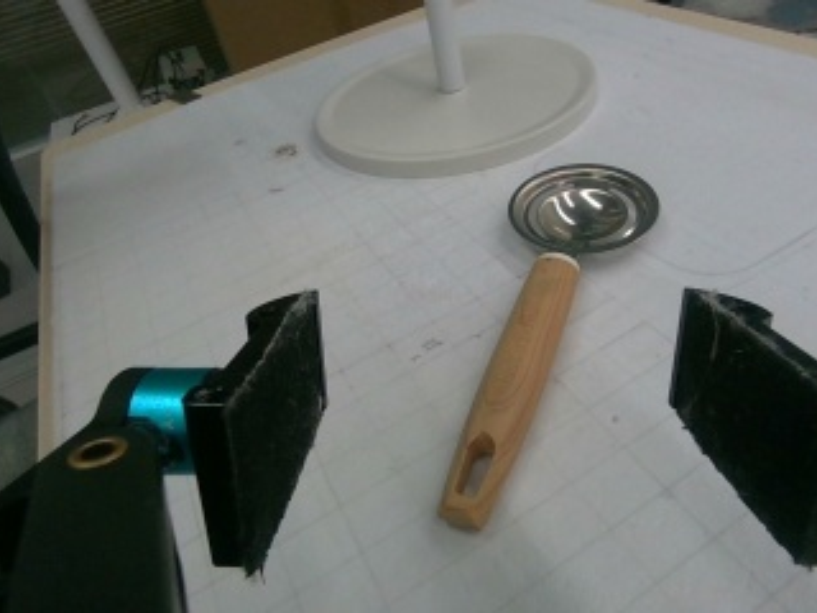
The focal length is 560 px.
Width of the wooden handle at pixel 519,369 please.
About 2.0 cm.
